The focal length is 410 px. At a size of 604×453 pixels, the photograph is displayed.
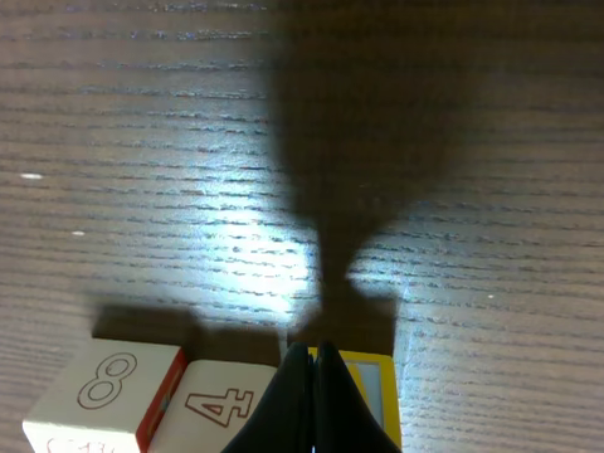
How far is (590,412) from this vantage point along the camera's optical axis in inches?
4.42

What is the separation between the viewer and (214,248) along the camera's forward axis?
104 mm

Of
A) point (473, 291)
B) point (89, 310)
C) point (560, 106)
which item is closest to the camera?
point (560, 106)

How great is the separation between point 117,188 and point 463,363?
0.101 meters

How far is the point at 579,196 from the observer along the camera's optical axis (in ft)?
0.279

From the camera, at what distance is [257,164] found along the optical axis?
0.092 meters

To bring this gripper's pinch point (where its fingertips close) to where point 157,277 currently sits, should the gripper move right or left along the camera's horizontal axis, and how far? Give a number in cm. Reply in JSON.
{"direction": "left", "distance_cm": 3.9}

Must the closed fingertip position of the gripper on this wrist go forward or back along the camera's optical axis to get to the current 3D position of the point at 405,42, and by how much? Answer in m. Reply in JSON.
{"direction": "back", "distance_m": 0.019}

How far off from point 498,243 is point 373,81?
46 mm

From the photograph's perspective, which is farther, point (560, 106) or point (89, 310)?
point (89, 310)

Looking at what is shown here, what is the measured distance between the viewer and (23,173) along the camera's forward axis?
101mm

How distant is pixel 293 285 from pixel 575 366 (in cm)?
7.7

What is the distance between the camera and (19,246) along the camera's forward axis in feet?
0.367

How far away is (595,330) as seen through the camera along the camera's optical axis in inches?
3.93

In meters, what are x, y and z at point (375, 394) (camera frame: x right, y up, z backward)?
(0.019, -0.043, -0.104)

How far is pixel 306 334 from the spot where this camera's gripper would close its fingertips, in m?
0.019

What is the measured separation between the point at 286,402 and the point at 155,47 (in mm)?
72

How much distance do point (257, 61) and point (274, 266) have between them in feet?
0.159

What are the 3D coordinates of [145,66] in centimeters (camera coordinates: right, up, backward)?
(-3.3, 3.3, -8.4)

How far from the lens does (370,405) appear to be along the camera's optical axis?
10.1cm

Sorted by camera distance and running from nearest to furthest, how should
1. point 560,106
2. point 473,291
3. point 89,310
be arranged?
point 560,106 < point 473,291 < point 89,310

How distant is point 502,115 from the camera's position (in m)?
0.080

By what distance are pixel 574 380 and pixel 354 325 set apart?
0.061m

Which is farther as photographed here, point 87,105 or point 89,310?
point 89,310

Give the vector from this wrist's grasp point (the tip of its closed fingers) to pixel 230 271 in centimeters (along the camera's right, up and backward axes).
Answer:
(-1.9, 2.3, -1.1)

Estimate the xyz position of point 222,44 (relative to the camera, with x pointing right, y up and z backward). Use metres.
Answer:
(-0.016, 0.036, -0.080)
